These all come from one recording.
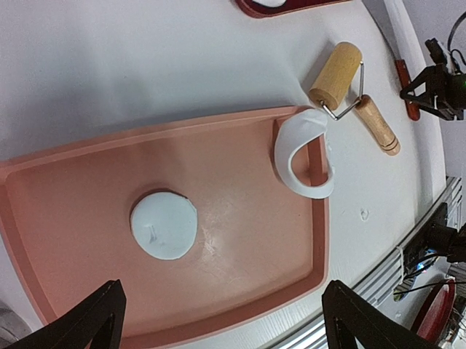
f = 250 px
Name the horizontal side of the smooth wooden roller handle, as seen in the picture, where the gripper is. left
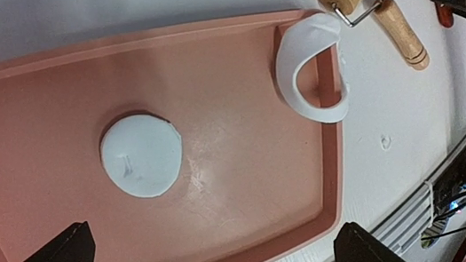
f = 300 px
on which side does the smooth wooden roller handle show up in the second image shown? right
